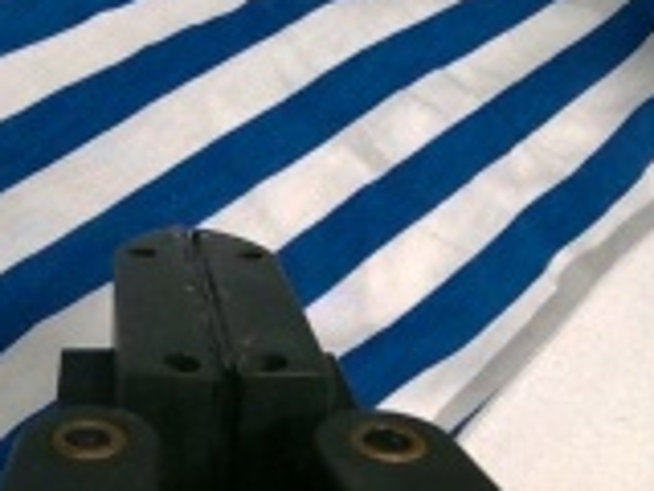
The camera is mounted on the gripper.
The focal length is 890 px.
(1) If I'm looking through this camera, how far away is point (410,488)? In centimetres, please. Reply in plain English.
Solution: Point (410,488) lies at roughly 6.9 centimetres from the camera.
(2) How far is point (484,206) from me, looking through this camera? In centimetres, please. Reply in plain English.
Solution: In this image, the depth of point (484,206) is roughly 16.0 centimetres.
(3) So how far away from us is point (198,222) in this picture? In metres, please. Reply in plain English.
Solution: Looking through the camera, point (198,222) is about 0.131 metres away.
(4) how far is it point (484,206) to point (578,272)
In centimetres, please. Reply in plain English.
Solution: As the crow flies, point (484,206) to point (578,272) is 1.9 centimetres.
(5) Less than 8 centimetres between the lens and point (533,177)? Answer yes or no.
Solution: no
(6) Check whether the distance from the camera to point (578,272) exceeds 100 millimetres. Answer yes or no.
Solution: yes
